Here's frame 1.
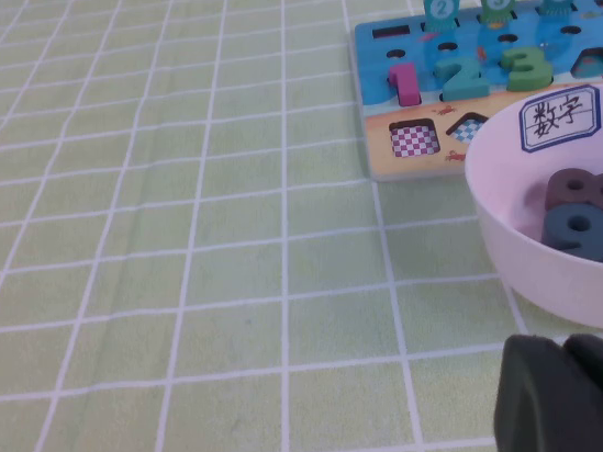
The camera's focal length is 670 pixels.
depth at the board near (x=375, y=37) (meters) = 0.466
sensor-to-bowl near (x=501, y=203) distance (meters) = 0.305
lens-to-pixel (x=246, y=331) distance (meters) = 0.286
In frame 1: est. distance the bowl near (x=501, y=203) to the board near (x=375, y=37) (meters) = 0.205
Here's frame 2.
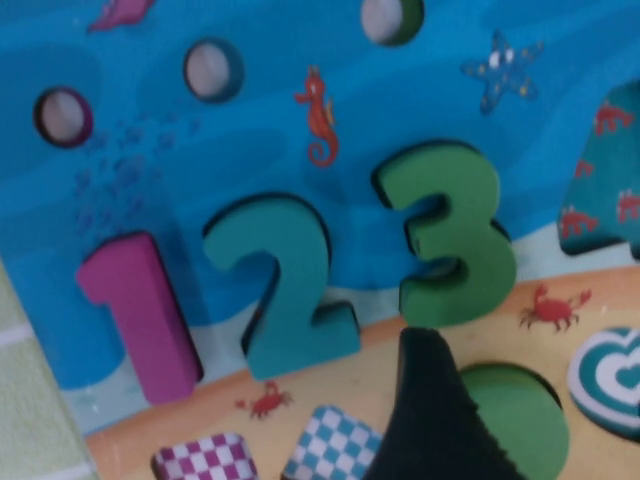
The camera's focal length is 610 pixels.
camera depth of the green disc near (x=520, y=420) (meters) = 0.148
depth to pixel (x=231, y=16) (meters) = 0.135
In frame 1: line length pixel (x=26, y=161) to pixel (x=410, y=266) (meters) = 0.255
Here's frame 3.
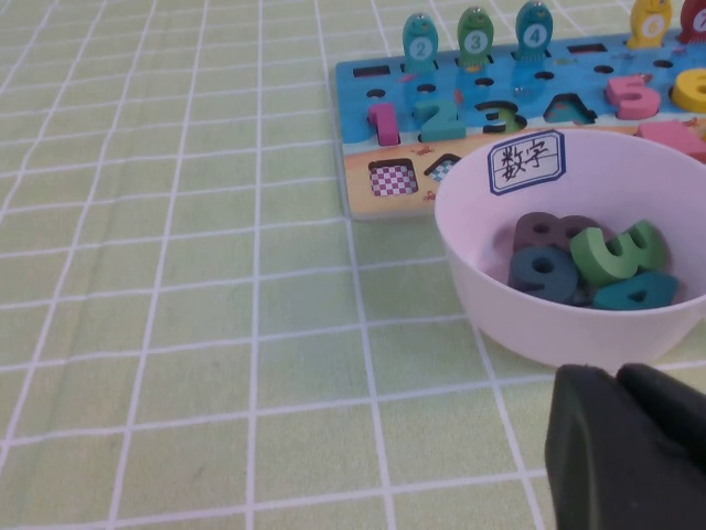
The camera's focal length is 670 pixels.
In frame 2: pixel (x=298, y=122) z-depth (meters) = 0.139
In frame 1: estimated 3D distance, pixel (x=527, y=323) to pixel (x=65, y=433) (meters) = 0.188
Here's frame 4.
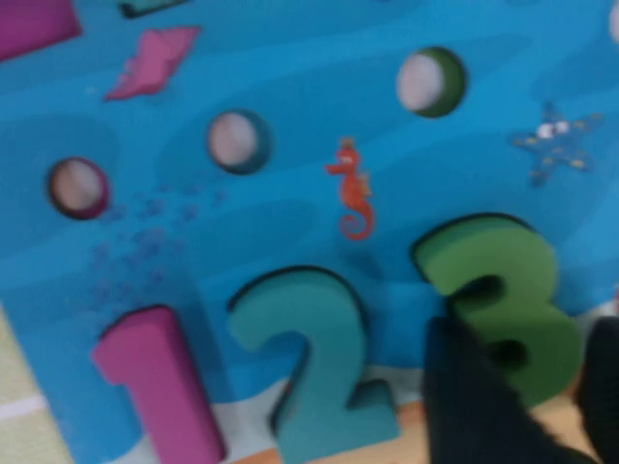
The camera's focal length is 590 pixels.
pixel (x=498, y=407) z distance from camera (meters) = 0.078
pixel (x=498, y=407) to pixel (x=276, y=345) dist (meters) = 0.047
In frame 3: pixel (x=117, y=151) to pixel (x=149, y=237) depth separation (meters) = 0.067
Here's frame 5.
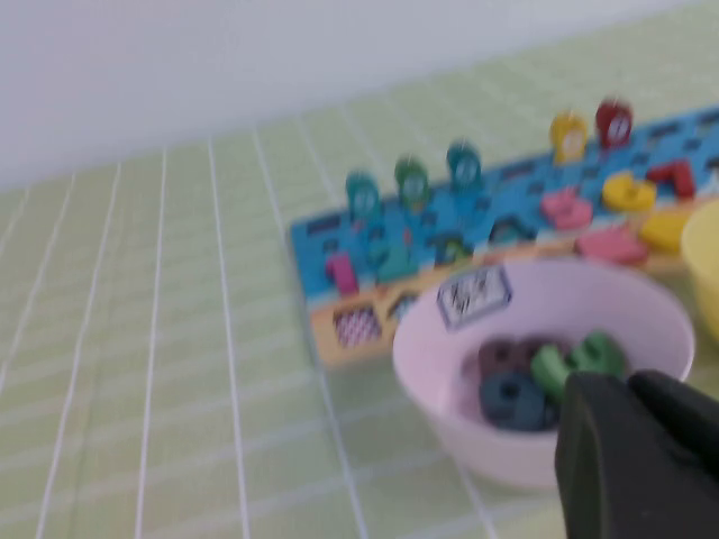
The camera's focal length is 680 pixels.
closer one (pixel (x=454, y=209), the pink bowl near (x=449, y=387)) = pink bowl near (x=449, y=387)
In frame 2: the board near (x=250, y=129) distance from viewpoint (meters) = 0.139
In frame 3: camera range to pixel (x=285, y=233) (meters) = 0.345
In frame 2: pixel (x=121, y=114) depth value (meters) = 0.140
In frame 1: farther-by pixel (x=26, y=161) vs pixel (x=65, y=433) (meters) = 0.156
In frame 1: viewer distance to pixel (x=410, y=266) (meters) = 0.300
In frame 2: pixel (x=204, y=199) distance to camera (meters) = 0.143
